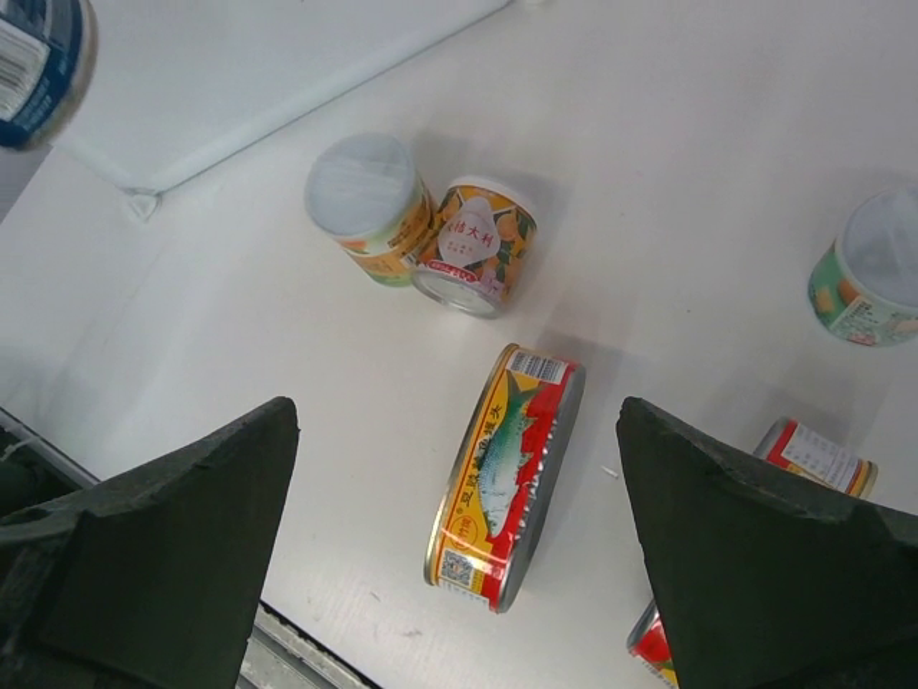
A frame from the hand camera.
Prompt: Seen through the back of a slide of this image, which side holds the tall can @ <865, 279>, right or left?
Response: Left

Prompt: If you stuck a marker halfway between the small can @ <367, 197> and the tall can @ <865, 279>, which side of the marker would the tall can @ <865, 279> be on, right or left?
Response: Right

